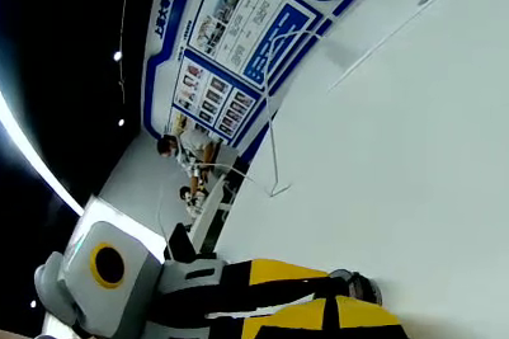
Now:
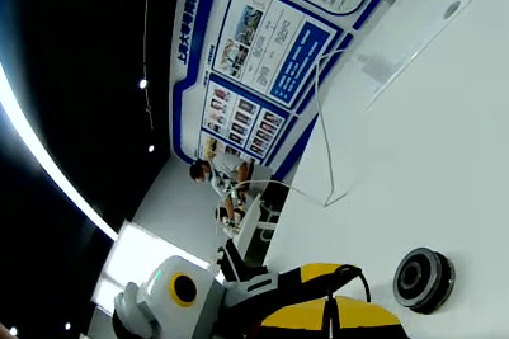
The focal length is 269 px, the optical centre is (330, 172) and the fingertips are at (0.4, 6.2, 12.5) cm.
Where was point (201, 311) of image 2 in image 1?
[129, 295]
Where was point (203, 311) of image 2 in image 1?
[132, 295]
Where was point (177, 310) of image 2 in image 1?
[100, 292]
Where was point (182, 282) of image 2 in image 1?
[105, 257]
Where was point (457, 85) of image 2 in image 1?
[418, 76]
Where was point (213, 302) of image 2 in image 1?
[145, 286]
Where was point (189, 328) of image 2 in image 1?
[116, 314]
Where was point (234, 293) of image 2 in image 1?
[169, 279]
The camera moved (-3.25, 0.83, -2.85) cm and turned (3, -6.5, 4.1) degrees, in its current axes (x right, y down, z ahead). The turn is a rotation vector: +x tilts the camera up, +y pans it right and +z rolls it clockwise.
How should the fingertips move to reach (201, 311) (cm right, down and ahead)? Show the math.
Match in image 1: (129, 295)
Lens distortion: too large to triangulate
Estimated depth ≈ 17.0 cm
Right of the camera ≈ -10.0 cm
Down from the camera ≈ 10.8 cm
Offset = (right, down, depth) − fingertips = (-10.0, 10.8, 17.0) − (0.4, 6.2, 12.5) = (-10.4, 4.6, 4.5) cm
Would closing now pinch that exact spot? no
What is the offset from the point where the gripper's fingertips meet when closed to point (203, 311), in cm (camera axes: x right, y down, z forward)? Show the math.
Match in image 1: (132, 295)
Lens distortion: too large to triangulate
Estimated depth ≈ 17.3 cm
Right of the camera ≈ -10.0 cm
Down from the camera ≈ 10.9 cm
Offset = (right, down, depth) − fingertips = (-10.0, 10.9, 17.3) − (0.4, 6.2, 12.5) = (-10.4, 4.7, 4.8) cm
Would closing now pinch that exact spot? no
